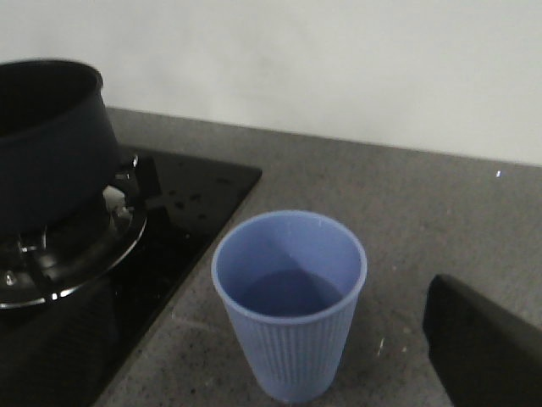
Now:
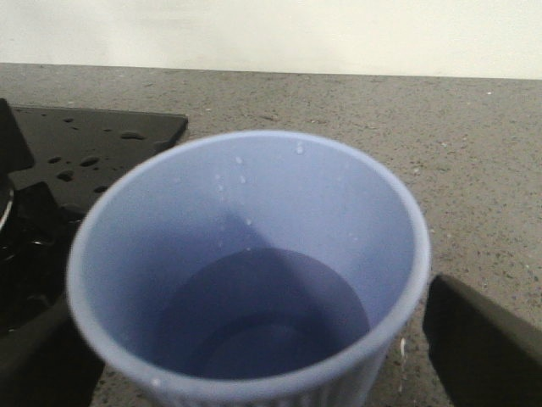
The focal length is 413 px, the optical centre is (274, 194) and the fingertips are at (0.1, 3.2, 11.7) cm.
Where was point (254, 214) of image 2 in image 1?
[293, 252]
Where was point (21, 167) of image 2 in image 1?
[153, 197]
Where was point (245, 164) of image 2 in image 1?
[290, 230]
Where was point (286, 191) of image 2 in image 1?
[311, 244]
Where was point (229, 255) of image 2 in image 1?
[280, 270]
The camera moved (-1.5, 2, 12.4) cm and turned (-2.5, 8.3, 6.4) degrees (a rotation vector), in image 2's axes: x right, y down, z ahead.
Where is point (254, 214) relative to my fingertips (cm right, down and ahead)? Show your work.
In image 1: (293, 252)
Lens distortion: small
Corrected for the turn = (293, 252) rotated by (2.5, -8.3, -6.4) degrees = (239, 235)
Shift in y = 235 − 214 = 21 px
Pixels from centre = 235 − 194 = 41 px
Depth = (focal length × move down − pixels from centre × move ahead) ÷ shift = (413 × 2 − 41 × 12.4) ÷ 21 = (826 − 508.4) ÷ 21 = 317.6 ÷ 21 = 15.1 cm
Right of the camera = (x − centre x) × depth ÷ focal length = (254 − 274) × 15.1 ÷ 413 = -0.7 cm
Down from the camera = (y − centre y) × depth ÷ focal length = (214 − 194) × 15.1 ÷ 413 = 0.7 cm
Offset = (right, down, depth) − fingertips = (-0.7, 0.7, 15.1) − (0.1, 3.2, 11.7) = (-0.8, -2.5, 3.4) cm
Between the fingers? no
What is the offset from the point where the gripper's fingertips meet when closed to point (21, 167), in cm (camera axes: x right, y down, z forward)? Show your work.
In image 1: (153, 197)
Lens distortion: small
Corrected for the turn = (153, 197) rotated by (2.5, -8.3, -6.4) degrees = (85, 196)
Shift in x = 85 − 21 = 64 px
Pixels from centre = 85 − 274 = -189 px
Depth = (focal length × move right − pixels from centre × move ahead) ÷ shift = (413 × (-1.5) − (-189) × 12.4) ÷ 64 = (-619.5 − (-2343.6)) ÷ 64 = 1724.1 ÷ 64 = 26.9 cm
Right of the camera ≈ -16.3 cm
Down from the camera ≈ -1.7 cm
Offset = (right, down, depth) − fingertips = (-16.3, -1.7, 26.9) − (0.1, 3.2, 11.7) = (-16.4, -4.9, 15.2) cm
Between the fingers? no
